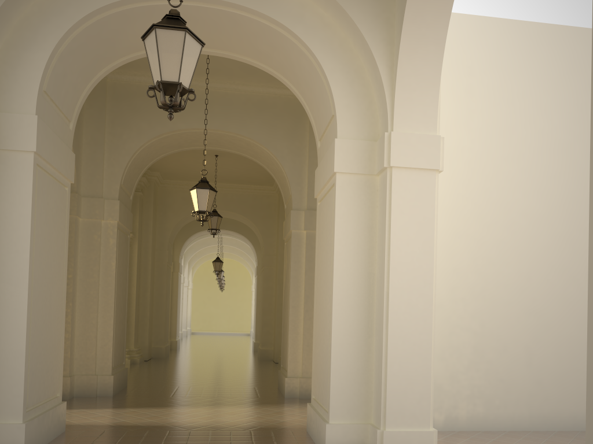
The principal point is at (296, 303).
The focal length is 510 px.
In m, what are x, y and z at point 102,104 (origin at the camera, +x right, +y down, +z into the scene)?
(-3.93, -4.03, 10.29)

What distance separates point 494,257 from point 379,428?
3740 millimetres

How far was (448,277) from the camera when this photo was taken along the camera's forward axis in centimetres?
804

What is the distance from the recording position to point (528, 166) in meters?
8.26

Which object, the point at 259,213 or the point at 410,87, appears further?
the point at 259,213

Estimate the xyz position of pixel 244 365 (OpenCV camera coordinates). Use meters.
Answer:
(-1.76, 2.12, 17.06)

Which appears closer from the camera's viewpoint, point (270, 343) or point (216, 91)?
point (216, 91)

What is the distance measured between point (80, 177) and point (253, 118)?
3.74 m

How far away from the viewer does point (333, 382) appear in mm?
6339

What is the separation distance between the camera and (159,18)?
6632 mm

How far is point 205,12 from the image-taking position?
6.53 metres

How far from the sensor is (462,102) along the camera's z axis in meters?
8.13

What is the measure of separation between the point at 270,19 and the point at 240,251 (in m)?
30.3

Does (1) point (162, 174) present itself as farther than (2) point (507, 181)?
Yes

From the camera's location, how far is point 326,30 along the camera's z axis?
642 centimetres

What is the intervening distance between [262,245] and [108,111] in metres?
9.94

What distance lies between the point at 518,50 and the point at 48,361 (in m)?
8.60

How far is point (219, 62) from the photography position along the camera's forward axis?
9774mm

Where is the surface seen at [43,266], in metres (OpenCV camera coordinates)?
(-3.16, -0.45, 6.35)

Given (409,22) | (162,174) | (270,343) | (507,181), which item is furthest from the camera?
(270,343)

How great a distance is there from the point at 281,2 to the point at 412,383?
4.99 meters

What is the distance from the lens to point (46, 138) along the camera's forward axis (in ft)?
20.3

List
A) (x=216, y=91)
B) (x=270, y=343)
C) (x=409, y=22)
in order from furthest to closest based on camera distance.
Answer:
1. (x=270, y=343)
2. (x=216, y=91)
3. (x=409, y=22)
